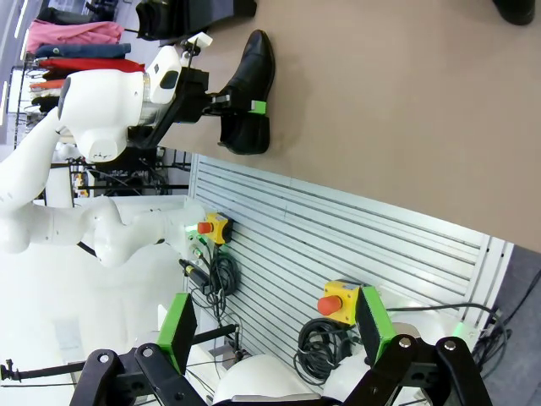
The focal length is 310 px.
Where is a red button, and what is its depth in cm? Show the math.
Location: (330, 304)
Endpoints: (317, 308), (340, 302)
Apparent size = sqrt((340 - 317)**2 + (308 - 302)**2) = 24 px
Physical size ~ 4.8 cm
Depth = focal length * physical size / apparent size = 310 * 4.8 / 24 = 62.0 cm
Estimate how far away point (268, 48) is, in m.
0.580
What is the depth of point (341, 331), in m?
0.651
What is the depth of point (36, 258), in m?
1.512
